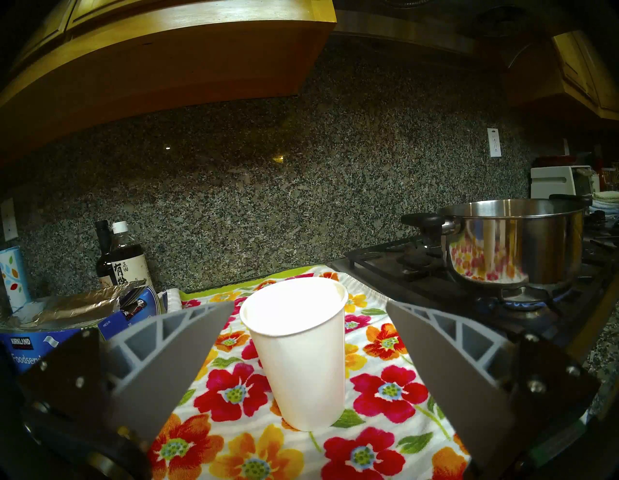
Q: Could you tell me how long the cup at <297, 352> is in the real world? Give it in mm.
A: 124mm.
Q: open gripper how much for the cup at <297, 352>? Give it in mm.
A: 65mm.
